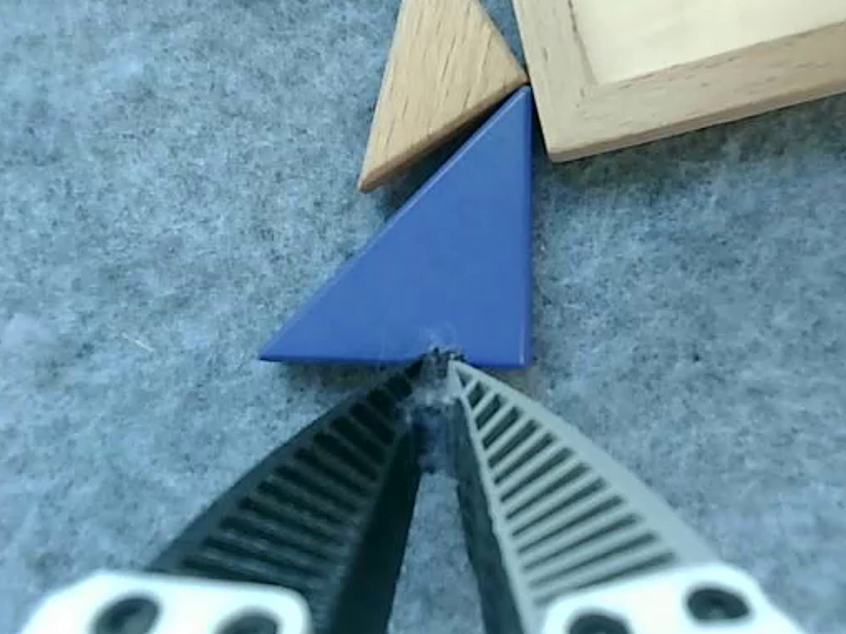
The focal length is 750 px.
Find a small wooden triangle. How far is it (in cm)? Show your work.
Position in the image: (440, 53)
Edges: (388, 52), (522, 84)
Apparent size = sqrt((522 - 388)^2 + (84 - 52)^2) = 138 px
Actual size: about 2.3 cm
Depth = focal length * actual size / apparent size = 750 * 2.3 / 138 = 12.5 cm
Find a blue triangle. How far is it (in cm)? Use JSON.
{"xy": [433, 269], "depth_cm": 12.2}
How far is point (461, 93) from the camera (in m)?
0.12
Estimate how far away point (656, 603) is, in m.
0.07
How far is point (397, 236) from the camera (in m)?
0.12
